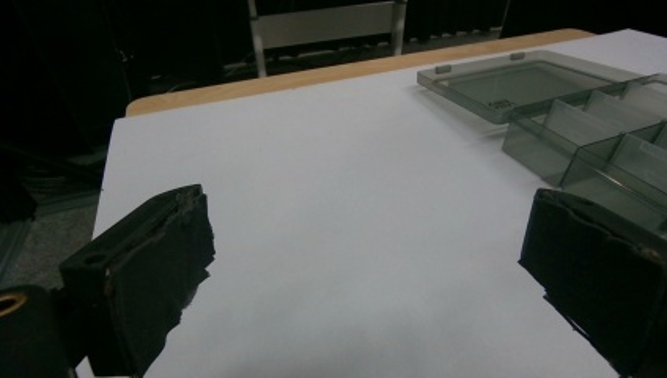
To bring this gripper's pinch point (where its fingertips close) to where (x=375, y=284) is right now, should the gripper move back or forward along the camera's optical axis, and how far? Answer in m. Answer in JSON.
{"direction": "forward", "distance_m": 0.093}

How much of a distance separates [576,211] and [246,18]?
1.88m

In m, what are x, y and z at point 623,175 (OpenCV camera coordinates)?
(0.188, -0.009, 0.220)

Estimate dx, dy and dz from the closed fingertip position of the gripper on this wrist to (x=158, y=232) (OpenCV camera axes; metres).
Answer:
(-0.045, 0.001, -0.044)

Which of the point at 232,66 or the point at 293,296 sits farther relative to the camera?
the point at 232,66

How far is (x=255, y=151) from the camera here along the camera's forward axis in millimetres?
315

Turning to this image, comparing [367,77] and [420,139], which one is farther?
[367,77]

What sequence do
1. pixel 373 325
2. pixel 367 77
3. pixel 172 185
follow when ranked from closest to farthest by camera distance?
pixel 373 325, pixel 172 185, pixel 367 77

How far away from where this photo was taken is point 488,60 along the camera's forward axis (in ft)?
1.41

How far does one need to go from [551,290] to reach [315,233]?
16.6 cm

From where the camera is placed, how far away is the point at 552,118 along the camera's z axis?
0.30 meters

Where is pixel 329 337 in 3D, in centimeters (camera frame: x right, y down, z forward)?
(-0.2, 7.9, 18.2)

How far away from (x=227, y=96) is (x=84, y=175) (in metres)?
1.04

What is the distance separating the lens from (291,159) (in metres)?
0.30

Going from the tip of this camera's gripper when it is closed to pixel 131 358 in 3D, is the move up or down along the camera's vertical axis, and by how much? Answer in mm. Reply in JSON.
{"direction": "down", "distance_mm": 23}

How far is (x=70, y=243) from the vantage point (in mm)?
1071

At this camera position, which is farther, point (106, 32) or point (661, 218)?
point (106, 32)

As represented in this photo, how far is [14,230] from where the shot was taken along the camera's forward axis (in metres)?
1.11

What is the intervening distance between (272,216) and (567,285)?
19.7 centimetres

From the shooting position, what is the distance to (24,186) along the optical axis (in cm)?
126.0

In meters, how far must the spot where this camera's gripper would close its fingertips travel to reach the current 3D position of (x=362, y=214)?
0.14

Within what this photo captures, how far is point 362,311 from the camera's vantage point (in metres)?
0.19

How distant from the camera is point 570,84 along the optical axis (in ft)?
1.32

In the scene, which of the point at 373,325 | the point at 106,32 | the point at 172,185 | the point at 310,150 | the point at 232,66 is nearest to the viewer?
the point at 373,325

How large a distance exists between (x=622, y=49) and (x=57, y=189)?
1655 mm

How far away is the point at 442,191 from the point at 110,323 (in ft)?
0.81

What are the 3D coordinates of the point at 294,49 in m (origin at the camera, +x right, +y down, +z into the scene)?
(-0.237, -0.855, 2.085)
